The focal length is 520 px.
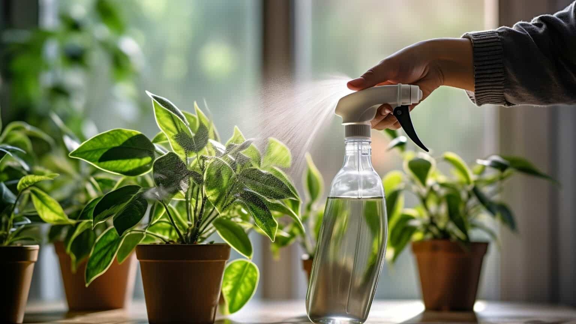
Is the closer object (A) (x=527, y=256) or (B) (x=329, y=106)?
(B) (x=329, y=106)

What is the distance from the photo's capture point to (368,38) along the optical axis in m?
1.33

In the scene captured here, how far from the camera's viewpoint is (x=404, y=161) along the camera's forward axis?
111cm

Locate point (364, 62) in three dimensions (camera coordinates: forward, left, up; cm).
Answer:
(133, -19, 25)

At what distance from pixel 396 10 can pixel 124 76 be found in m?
0.74

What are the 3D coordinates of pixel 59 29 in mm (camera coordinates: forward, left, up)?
(1464, 641, 370)

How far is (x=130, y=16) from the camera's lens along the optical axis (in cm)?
150

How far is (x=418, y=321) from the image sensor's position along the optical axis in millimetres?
811

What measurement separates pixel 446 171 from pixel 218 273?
754mm

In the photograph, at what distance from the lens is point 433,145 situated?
1310 mm

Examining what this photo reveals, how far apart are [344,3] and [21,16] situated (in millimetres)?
925

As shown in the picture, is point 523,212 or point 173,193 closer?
point 173,193

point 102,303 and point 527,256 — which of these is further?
point 527,256

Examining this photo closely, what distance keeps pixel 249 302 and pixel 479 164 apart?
1.93 feet

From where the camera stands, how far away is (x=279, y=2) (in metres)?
1.35

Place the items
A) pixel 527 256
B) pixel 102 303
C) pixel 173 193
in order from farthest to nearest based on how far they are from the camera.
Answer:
pixel 527 256 → pixel 102 303 → pixel 173 193

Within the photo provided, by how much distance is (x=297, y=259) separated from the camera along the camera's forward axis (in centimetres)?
130

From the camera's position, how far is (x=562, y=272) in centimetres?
120

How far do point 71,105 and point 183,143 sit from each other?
2.82 feet

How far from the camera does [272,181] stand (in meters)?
0.69

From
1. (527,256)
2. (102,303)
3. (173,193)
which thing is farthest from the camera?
(527,256)

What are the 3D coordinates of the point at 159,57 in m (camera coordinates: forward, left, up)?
(1.46, 0.36, 0.29)

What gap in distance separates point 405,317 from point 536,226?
53cm
